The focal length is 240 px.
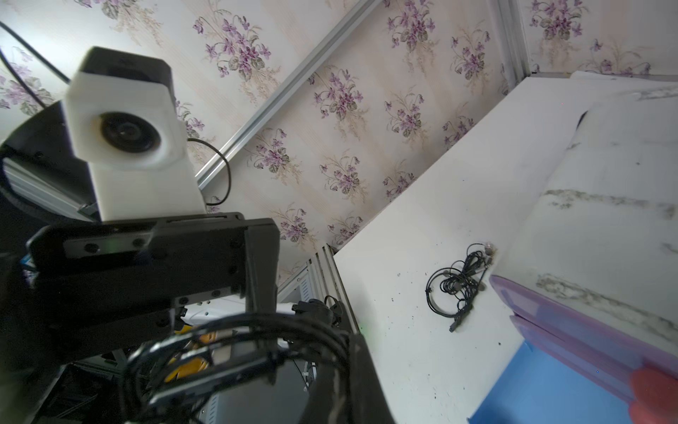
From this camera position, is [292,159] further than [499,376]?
Yes

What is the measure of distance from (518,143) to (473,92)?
9.20 inches

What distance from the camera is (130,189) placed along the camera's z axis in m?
0.132

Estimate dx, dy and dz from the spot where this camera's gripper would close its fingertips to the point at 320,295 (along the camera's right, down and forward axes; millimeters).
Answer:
(-54, 161, 541)

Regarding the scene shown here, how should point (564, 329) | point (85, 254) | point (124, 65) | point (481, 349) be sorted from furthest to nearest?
point (481, 349) → point (564, 329) → point (85, 254) → point (124, 65)

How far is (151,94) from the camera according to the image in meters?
0.107

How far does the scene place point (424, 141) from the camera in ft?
2.307

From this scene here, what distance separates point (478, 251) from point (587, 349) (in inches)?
10.92

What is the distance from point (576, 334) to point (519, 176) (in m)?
0.390

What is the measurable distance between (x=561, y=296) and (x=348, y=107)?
0.554 metres

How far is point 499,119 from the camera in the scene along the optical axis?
593 mm

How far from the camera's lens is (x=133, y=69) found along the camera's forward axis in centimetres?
10.3

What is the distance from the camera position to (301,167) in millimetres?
641

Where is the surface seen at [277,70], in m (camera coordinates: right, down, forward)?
(-0.143, -0.292, 0.529)

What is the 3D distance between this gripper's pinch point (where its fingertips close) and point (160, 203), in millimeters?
128

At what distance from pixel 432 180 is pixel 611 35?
41.8 centimetres

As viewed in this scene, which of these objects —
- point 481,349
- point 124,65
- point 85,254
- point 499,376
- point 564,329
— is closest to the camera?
point 124,65

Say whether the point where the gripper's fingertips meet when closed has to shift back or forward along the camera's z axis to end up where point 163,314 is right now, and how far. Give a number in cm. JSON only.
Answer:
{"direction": "forward", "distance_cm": 4.6}

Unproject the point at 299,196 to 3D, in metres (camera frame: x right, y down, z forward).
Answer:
(-0.116, -0.038, 0.673)

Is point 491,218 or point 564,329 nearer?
point 564,329

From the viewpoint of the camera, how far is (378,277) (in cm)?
55.4

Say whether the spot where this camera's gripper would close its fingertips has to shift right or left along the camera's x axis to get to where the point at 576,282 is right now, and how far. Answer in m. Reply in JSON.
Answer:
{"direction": "right", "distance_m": 0.156}

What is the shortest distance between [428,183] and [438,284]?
0.268m

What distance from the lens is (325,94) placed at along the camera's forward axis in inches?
22.79

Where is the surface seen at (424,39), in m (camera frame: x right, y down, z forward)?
(0.204, -0.394, 0.583)

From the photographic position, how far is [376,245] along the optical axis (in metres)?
0.621

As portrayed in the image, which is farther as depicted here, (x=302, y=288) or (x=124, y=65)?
(x=302, y=288)
